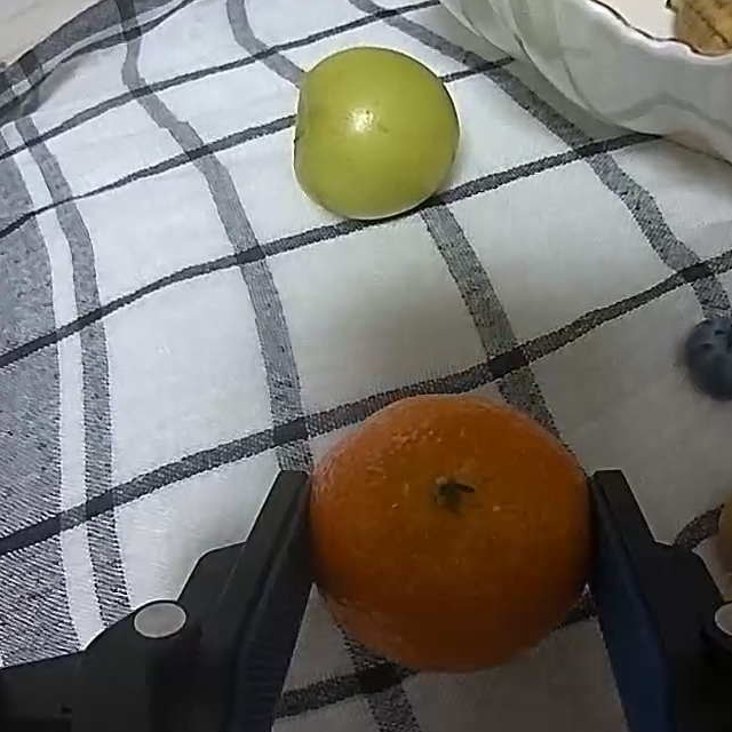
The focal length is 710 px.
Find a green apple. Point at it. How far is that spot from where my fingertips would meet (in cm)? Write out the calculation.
Where the fingertips would meet: pixel (446, 492), depth ≈ 13.1 cm
Green apple: pixel (376, 122), depth ≈ 17.7 cm
Forward = object depth − fingertip depth = 17.7 − 13.1 = 4.6 cm
Right of the fingertips ≈ -1.8 cm
Down from the fingertips ≈ -8.3 cm
Total distance = √(forward² + right² + down²) = √(4.6² + (-1.8)² + (-8.3)²) = 9.7 cm
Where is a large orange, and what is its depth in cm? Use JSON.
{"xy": [446, 510], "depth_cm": 9.6}
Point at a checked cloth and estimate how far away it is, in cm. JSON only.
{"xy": [40, 371], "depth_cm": 18.5}
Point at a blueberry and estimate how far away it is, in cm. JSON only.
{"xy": [726, 350], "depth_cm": 15.3}
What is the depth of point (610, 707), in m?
0.120
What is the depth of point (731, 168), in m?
0.207
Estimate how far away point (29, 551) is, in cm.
14.9
